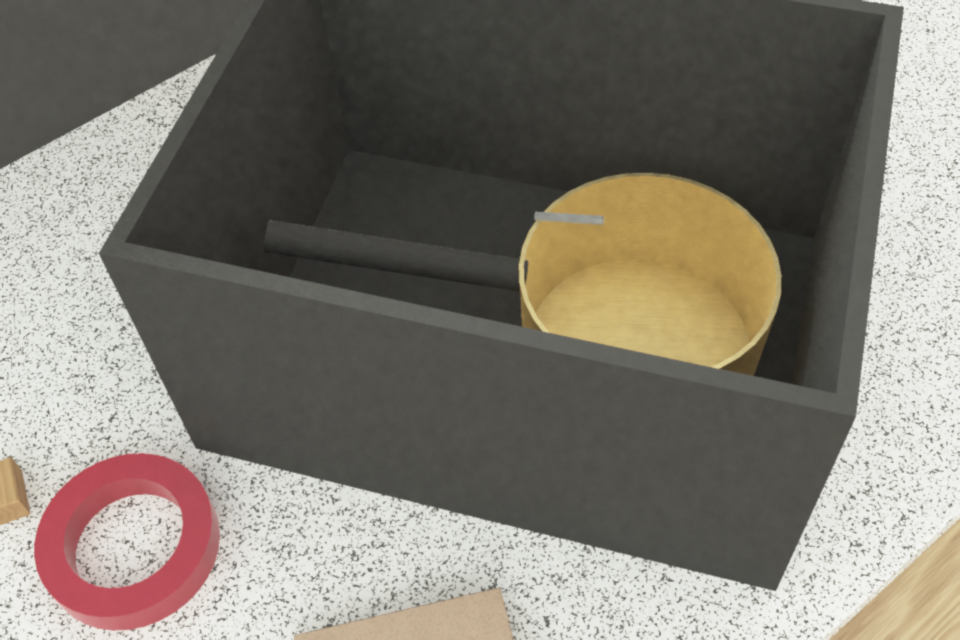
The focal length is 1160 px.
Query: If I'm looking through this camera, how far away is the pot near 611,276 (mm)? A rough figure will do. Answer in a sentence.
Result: The estimated depth of the pot near 611,276 from the camera is 868 millimeters.
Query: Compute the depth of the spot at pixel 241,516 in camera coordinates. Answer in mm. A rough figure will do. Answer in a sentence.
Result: From the lens, the spot at pixel 241,516 is about 774 millimeters away.
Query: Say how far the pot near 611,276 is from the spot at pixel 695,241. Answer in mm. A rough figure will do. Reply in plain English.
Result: Straight-line distance, the pot near 611,276 to the spot at pixel 695,241: 69 millimeters.
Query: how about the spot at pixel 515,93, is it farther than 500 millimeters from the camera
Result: Yes
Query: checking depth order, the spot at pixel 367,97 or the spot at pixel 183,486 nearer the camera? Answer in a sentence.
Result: Of the spot at pixel 367,97 and the spot at pixel 183,486, the one in front from the camera's view is the spot at pixel 183,486.
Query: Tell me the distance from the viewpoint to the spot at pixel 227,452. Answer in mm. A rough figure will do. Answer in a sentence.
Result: Seen from the camera, the spot at pixel 227,452 lies at a depth of 795 millimeters.
